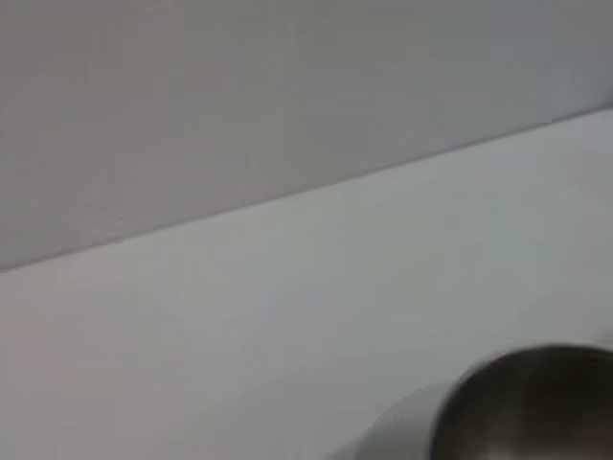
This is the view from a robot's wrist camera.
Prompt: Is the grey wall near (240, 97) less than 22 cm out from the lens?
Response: no

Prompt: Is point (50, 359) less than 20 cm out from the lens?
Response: no

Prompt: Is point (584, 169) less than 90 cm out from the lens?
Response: yes

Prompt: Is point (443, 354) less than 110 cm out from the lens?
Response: yes

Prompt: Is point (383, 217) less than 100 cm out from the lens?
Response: yes

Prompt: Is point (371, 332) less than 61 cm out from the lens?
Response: yes

